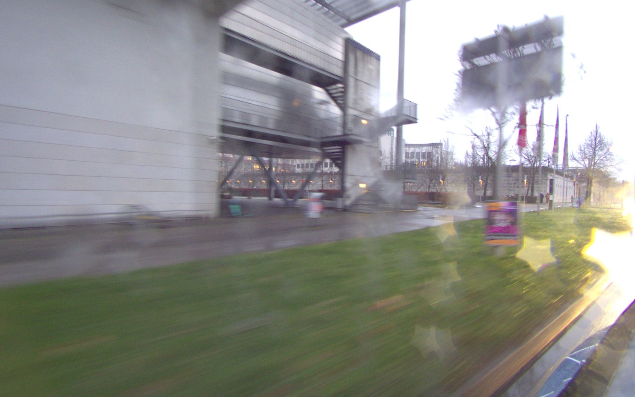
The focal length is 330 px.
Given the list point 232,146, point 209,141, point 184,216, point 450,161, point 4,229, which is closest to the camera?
point 4,229

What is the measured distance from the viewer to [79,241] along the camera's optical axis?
8066mm

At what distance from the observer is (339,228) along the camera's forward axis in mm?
11690

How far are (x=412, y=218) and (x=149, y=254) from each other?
12.7 meters

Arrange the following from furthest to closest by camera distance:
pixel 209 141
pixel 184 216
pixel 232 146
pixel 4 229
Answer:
1. pixel 232 146
2. pixel 209 141
3. pixel 184 216
4. pixel 4 229

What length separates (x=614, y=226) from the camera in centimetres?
1308

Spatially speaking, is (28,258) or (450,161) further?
(450,161)

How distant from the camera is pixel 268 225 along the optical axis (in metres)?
11.8

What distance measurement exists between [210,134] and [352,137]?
24.9 ft

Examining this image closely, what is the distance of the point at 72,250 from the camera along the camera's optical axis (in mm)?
7004

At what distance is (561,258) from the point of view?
20.9ft

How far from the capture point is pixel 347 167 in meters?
20.7

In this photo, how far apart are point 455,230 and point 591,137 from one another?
46.5m

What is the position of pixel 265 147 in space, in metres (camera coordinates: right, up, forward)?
(-3.30, 3.13, 22.63)

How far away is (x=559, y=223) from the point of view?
13800 mm

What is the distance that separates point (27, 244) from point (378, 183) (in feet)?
61.4

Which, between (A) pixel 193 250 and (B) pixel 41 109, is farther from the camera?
(B) pixel 41 109

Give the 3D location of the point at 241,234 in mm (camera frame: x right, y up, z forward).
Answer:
(-2175, -1140, 9900)

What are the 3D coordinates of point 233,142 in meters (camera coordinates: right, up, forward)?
(-5.08, 3.20, 20.95)

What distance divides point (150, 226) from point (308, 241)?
6.05 m

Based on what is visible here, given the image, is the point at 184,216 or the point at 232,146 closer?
the point at 184,216

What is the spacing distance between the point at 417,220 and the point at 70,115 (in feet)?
46.3

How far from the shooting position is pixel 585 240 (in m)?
9.38
